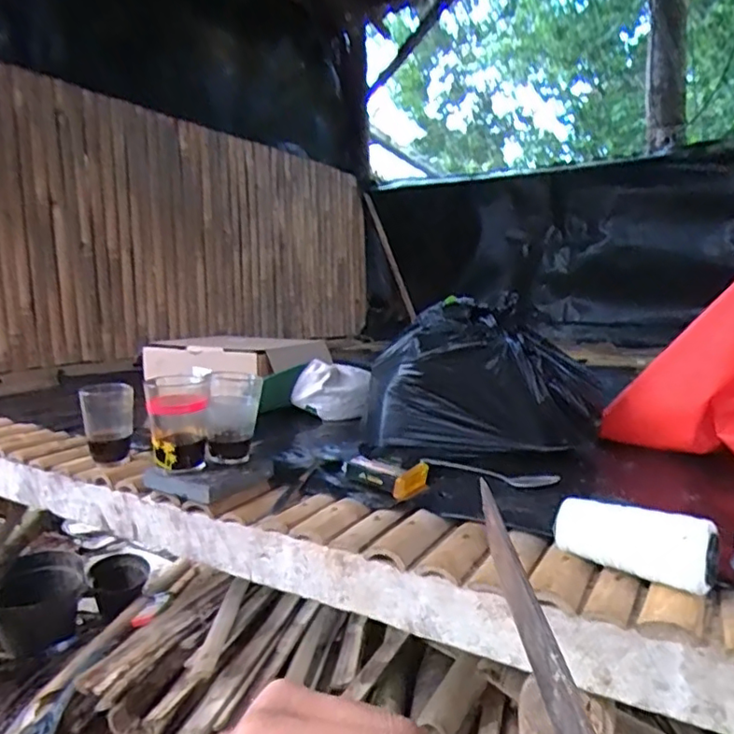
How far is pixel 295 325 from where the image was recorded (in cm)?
206.8

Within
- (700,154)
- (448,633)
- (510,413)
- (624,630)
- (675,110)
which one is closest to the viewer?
(624,630)

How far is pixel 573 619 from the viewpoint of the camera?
42.9 centimetres

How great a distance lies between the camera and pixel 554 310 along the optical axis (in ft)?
6.900

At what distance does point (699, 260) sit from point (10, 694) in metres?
2.108

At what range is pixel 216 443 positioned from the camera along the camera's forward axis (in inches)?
25.98

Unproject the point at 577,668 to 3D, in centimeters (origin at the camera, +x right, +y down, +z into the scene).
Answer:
(15.4, 22.0, 42.8)

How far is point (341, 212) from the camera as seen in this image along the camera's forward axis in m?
2.230

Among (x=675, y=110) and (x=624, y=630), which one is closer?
(x=624, y=630)

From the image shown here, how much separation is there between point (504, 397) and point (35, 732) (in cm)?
103.9

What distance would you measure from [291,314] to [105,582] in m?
1.001

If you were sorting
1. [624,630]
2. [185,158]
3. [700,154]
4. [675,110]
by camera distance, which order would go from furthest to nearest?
[675,110]
[700,154]
[185,158]
[624,630]

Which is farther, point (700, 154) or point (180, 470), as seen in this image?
point (700, 154)

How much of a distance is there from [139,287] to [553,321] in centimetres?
139.8

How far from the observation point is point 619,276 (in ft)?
6.509

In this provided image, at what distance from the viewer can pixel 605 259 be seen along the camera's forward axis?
2004mm

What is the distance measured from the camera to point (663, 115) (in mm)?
2073

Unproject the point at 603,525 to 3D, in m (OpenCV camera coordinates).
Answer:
(0.192, 0.128, 0.473)

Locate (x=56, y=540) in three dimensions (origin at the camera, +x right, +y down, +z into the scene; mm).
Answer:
(-914, 510, 1721)

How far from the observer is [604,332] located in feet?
6.630

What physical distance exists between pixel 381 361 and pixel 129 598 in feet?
3.370

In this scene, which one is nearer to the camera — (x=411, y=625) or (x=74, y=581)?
(x=411, y=625)

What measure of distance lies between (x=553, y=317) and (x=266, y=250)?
103.9 cm
